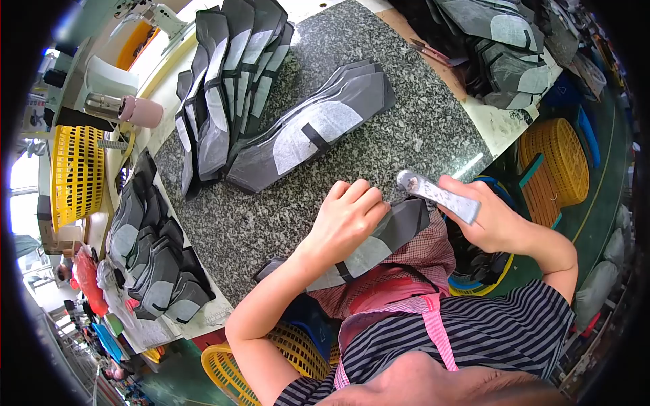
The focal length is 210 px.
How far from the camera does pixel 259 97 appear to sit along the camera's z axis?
0.320m

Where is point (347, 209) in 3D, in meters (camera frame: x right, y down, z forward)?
(0.020, 0.013, 0.259)

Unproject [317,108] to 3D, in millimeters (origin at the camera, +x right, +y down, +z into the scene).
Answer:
(-21, -130, 278)

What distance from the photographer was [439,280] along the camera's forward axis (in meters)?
0.436

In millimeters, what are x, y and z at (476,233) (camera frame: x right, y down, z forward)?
(159, 38, 187)

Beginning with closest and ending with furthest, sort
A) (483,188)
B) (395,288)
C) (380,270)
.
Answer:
(483,188), (395,288), (380,270)

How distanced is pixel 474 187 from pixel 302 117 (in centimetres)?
24.4

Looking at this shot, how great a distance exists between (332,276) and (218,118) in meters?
0.317

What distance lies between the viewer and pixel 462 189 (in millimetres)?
202

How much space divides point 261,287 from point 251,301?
0.029 meters

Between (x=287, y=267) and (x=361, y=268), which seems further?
(x=361, y=268)

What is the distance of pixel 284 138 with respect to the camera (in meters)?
0.291

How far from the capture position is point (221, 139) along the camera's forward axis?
297 millimetres

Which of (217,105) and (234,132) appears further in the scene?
(234,132)

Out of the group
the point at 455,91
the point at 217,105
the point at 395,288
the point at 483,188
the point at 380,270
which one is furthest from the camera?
the point at 380,270

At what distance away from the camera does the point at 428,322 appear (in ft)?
0.719

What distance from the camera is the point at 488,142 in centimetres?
30.6

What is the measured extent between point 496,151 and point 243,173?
1.539 feet

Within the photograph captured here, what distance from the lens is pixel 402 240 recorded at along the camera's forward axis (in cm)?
31.5

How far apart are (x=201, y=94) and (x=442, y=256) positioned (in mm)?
645

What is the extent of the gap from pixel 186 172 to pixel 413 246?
504mm

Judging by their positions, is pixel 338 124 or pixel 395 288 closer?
pixel 338 124

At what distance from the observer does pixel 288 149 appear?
0.967 feet
